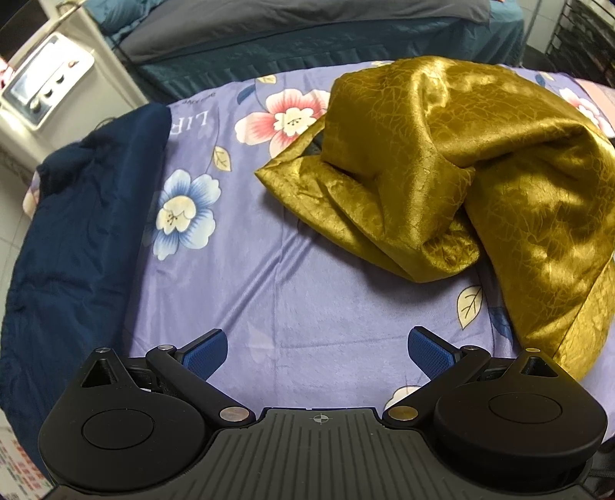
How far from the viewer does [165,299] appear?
30.6 centimetres

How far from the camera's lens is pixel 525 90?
0.19 meters

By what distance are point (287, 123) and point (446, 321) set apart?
32.1 cm

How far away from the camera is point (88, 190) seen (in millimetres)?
306

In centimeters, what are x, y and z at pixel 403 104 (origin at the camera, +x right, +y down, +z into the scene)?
(6.2, -11.1, 17.5)

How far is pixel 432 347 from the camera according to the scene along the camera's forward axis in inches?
4.40

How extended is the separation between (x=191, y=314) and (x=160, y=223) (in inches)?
5.46

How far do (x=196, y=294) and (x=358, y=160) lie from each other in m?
0.22

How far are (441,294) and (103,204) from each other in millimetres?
401

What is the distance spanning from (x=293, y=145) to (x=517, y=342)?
326 millimetres

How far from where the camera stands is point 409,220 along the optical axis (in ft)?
0.61

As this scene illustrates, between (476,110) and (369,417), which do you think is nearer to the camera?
(369,417)

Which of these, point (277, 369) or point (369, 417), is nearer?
point (369, 417)

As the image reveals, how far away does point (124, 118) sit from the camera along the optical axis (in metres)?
0.31

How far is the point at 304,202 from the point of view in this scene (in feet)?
0.89

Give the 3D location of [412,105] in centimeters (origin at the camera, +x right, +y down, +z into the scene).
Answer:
(6.8, -10.8, 17.0)

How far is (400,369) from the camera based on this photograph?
245 millimetres

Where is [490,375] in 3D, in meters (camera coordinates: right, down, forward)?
(0.060, 0.040, 0.080)

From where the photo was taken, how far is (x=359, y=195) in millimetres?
248

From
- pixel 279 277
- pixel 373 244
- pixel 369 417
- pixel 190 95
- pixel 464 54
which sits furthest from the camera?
pixel 190 95

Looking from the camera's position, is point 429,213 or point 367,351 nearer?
point 429,213

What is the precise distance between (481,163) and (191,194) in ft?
1.10

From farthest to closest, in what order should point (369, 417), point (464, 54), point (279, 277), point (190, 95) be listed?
point (190, 95), point (464, 54), point (279, 277), point (369, 417)
